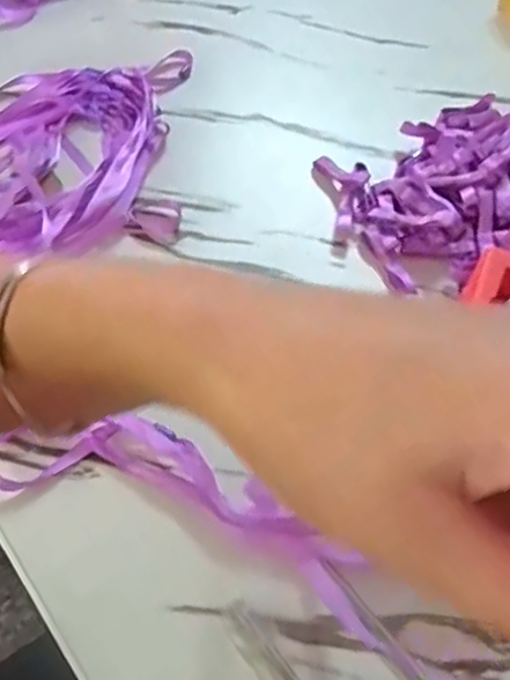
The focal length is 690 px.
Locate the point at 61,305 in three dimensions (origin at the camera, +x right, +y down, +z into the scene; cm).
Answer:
(-4.9, -0.9, 17.2)

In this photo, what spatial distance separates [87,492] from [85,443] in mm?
29

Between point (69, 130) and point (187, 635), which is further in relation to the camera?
point (69, 130)

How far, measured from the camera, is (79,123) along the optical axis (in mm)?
571

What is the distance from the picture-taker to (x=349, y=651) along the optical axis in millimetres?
357

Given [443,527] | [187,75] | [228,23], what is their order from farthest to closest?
[228,23] > [187,75] > [443,527]

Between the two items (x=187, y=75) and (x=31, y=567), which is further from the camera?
(x=187, y=75)

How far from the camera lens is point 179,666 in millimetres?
347

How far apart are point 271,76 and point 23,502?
46.2cm

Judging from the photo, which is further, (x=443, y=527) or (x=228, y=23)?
(x=228, y=23)

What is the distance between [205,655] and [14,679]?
0.237 m

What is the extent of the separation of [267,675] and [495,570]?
22.7cm

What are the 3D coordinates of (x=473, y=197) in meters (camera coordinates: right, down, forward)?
(0.163, -0.108, 0.524)

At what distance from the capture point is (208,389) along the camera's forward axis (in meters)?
0.157

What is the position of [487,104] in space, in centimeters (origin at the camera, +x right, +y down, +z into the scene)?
(21.0, -21.5, 62.9)

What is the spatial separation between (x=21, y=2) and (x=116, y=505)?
22.44 inches

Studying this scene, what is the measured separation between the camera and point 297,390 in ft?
0.480

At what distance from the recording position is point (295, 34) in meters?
0.690

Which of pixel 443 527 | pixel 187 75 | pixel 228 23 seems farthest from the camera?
pixel 228 23

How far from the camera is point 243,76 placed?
646 mm

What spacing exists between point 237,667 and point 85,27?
59.7 cm

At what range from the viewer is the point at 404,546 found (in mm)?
145

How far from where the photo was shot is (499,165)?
0.519 metres
